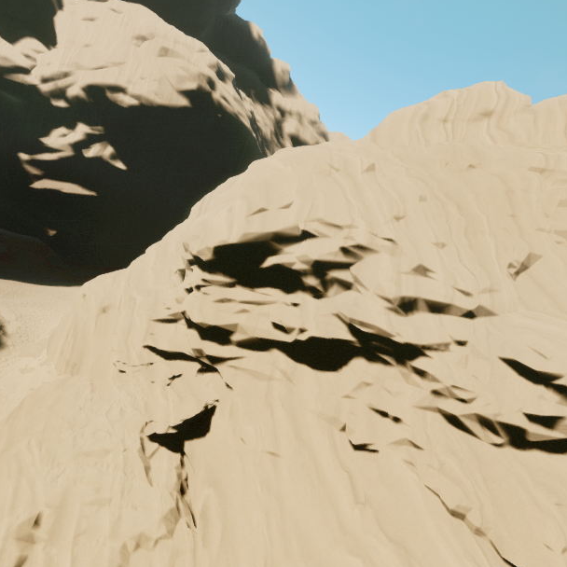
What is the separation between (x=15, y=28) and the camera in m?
41.7

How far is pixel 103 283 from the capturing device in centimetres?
2586

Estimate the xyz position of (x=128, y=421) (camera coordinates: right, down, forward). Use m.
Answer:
(-7.97, 7.05, 15.58)

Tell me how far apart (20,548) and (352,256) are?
52.2 feet

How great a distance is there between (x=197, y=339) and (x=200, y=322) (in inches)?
62.2

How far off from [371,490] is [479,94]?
27.6 metres

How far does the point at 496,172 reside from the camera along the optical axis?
18.6 m

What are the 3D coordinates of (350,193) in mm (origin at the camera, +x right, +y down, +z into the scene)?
(3400, -4591, 15074)

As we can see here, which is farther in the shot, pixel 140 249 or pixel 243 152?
pixel 243 152

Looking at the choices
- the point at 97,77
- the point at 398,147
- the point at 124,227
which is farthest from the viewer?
the point at 124,227

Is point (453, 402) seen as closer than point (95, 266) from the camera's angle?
Yes

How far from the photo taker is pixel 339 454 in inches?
558

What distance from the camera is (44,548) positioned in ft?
33.9

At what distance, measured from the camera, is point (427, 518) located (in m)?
11.5

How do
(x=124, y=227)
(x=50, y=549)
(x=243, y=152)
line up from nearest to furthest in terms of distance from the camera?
(x=50, y=549), (x=124, y=227), (x=243, y=152)

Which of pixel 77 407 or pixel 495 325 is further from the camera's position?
pixel 77 407

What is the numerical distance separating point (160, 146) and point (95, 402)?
4446 cm

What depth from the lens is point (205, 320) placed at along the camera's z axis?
55.0 ft

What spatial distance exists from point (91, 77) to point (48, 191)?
1680 centimetres

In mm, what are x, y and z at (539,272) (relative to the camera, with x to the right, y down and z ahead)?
(13514, -574, 15488)

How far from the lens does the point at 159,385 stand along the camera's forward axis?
59.5 ft

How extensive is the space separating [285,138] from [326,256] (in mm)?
74744

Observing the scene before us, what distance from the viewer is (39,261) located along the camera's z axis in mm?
47447
